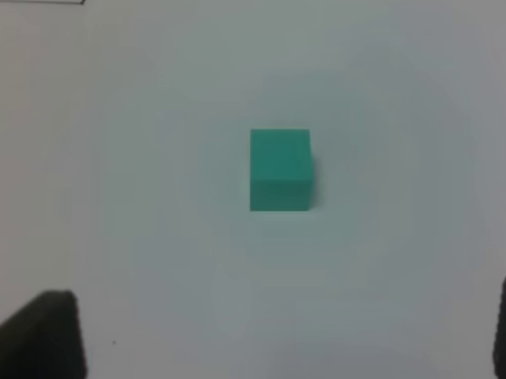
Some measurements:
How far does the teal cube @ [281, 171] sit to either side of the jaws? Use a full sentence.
For the fingers to line up with the teal cube @ [281, 171], the hand should shift 1.6 centimetres right.
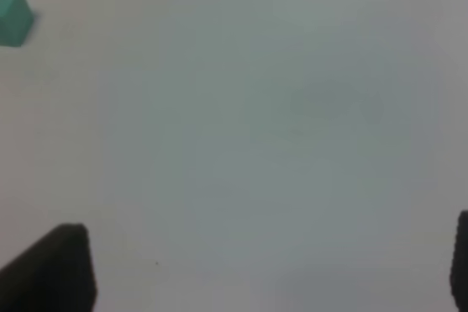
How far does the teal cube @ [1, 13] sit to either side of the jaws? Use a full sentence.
For the fingers to line up with the teal cube @ [1, 13], the hand should shift 21.0 centimetres left.
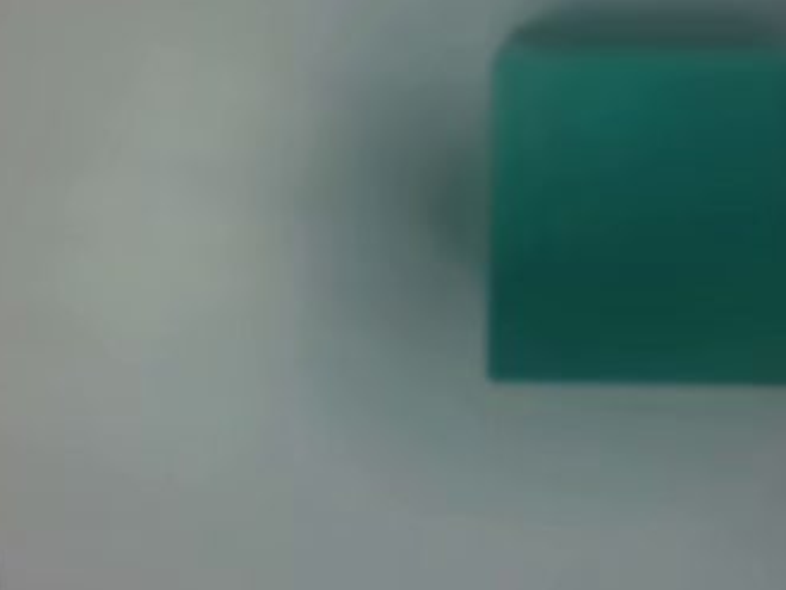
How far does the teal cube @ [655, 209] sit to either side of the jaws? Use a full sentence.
For the fingers to line up with the teal cube @ [655, 209], the hand should shift 2.3 centimetres right.
